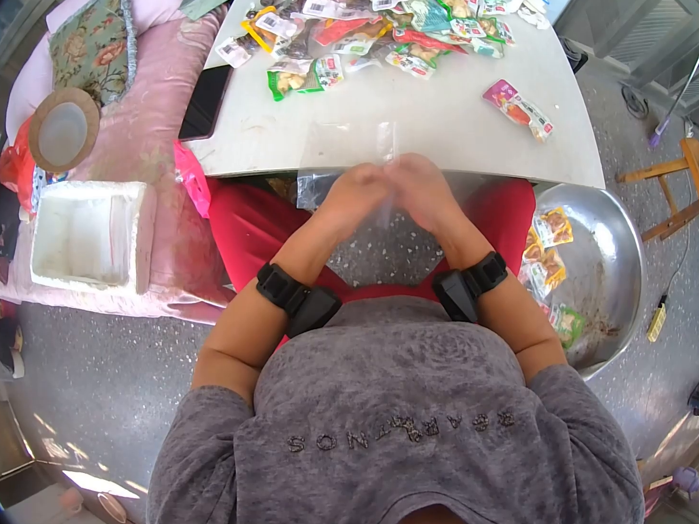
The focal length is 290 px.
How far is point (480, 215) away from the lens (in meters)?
0.415

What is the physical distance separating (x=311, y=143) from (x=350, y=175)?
5.26 inches

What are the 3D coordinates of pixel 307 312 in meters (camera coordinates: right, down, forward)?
(-0.046, 0.054, 0.310)

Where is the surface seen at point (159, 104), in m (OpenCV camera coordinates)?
(-0.443, -0.352, 0.493)

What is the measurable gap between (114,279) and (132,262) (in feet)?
0.220

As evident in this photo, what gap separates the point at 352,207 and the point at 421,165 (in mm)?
99

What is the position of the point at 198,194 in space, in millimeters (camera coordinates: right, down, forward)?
(-255, -111, 436)

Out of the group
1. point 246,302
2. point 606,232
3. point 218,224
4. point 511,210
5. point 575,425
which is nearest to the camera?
point 575,425

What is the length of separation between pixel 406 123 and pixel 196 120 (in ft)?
1.201

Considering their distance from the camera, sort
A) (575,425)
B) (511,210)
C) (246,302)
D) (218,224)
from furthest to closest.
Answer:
1. (218,224)
2. (511,210)
3. (246,302)
4. (575,425)

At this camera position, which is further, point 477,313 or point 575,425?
point 477,313

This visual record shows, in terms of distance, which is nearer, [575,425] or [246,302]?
[575,425]

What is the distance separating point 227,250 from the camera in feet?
1.518

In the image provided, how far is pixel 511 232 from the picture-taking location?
1.386 ft

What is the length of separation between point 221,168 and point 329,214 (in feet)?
0.791

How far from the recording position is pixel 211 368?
27.3 centimetres

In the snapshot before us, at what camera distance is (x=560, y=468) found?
0.116 metres

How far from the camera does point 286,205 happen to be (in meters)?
0.554

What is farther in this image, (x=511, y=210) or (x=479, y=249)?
(x=511, y=210)

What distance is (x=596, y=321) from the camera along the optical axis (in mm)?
783

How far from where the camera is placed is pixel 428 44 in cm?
38.6

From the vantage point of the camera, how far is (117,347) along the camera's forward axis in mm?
903

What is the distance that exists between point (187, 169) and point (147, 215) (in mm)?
126
